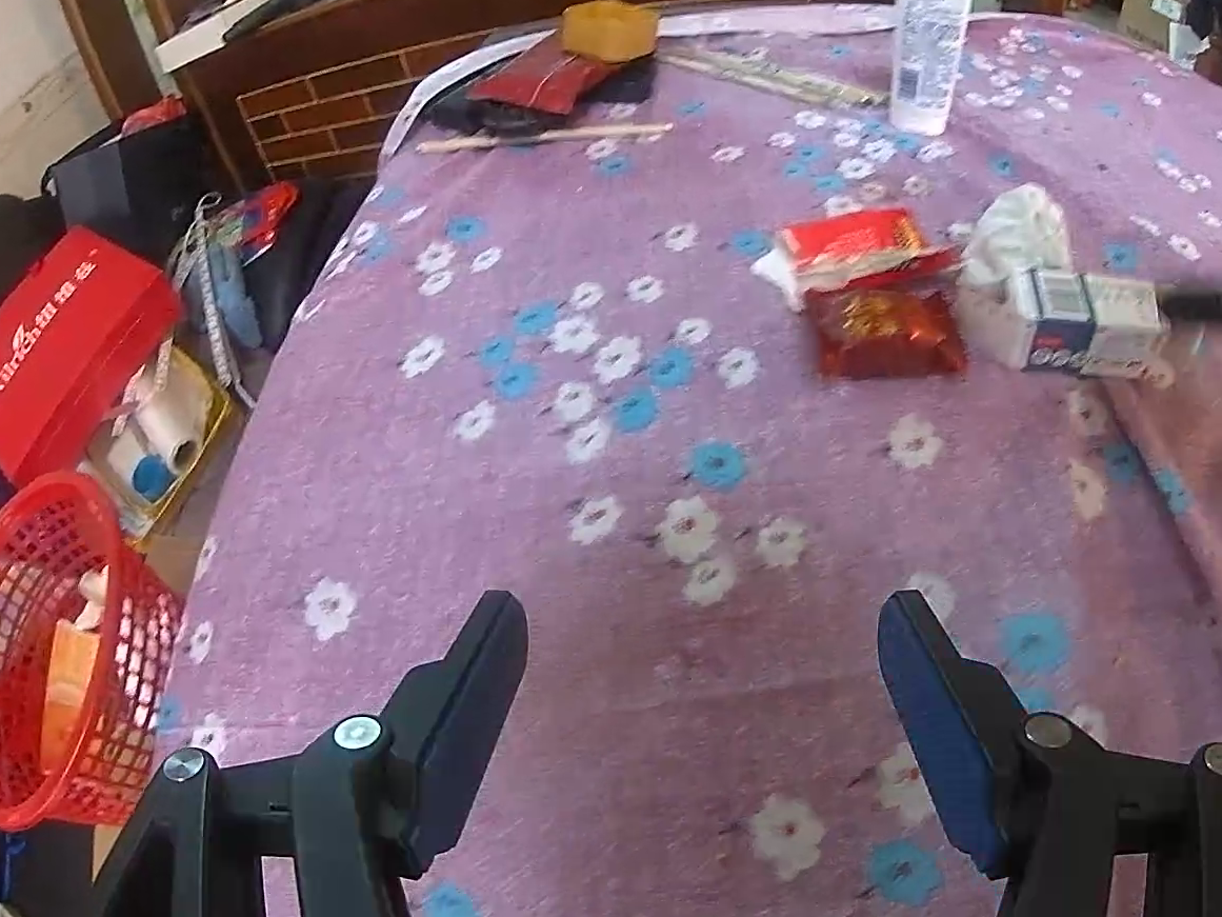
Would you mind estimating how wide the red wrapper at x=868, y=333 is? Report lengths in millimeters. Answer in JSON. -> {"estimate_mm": 37}
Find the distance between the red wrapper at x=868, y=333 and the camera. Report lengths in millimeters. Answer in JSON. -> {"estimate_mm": 259}
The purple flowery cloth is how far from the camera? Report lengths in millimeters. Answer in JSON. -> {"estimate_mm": 291}
